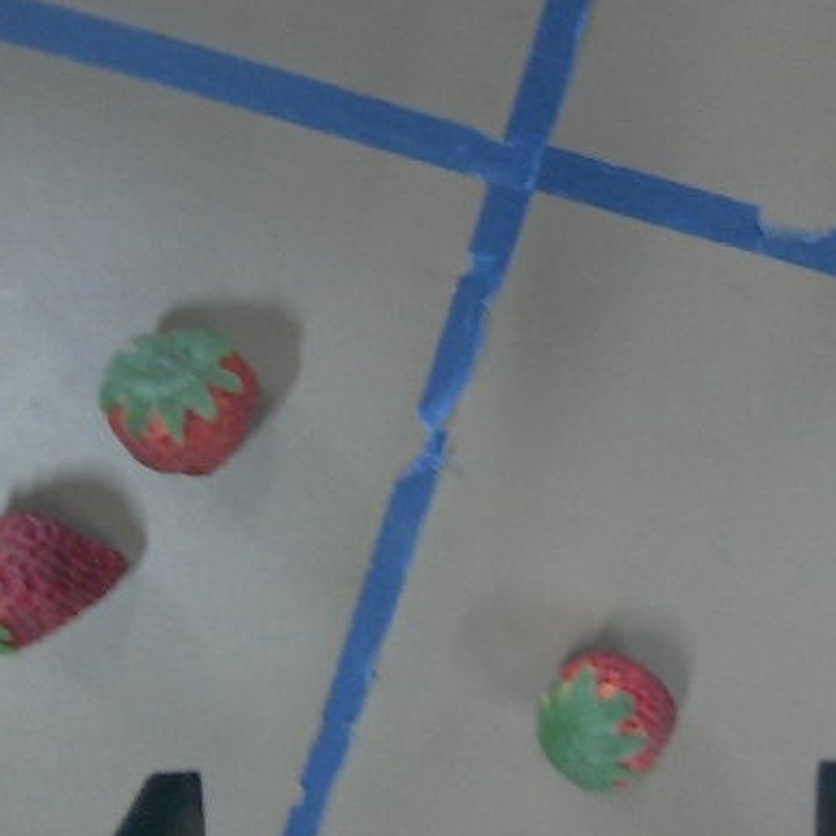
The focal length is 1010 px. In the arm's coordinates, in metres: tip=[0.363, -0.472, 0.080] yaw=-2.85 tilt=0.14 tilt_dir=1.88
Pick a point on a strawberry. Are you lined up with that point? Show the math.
Strawberry: pixel (22, 575)
Where the gripper would land: (479, 574)
Offset right in the image ≈ -0.100 m
Offset up in the image ≈ 0.013 m
Image right, in the arm's axes = (cos(yaw), sin(yaw)) = (cos(-2.85), sin(-2.85)) = (-0.958, -0.287)
Image up, in the arm's axes = (-sin(yaw), cos(yaw)) = (0.287, -0.958)
Move = offset right × image right + offset up × image up = -0.100 × (-0.958, -0.287) + 0.013 × (0.287, -0.958) = (0.100, 0.016) m
Goal = tip + move = (0.363, -0.472) + (0.100, 0.016) = (0.463, -0.456) m
Length of the move = √(0.100² + 0.016²) = 0.101 m
Lined up (within 0.02 m)? 0.101 ≥ 0.02, so no
